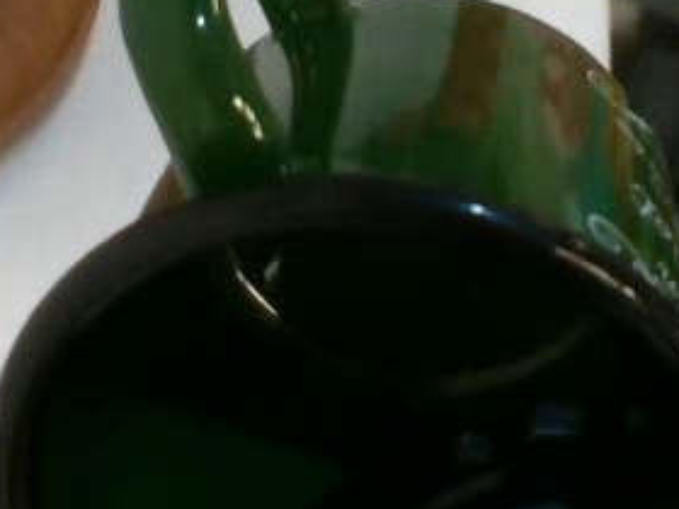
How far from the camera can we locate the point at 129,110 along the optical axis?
16.11 inches

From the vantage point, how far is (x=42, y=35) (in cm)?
40.7

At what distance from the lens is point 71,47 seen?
406 millimetres

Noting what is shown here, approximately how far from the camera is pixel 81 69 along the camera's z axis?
16.19 inches

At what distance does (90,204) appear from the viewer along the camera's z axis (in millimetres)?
402

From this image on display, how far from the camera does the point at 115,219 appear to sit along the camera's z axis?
0.40 m

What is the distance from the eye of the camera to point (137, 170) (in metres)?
0.41
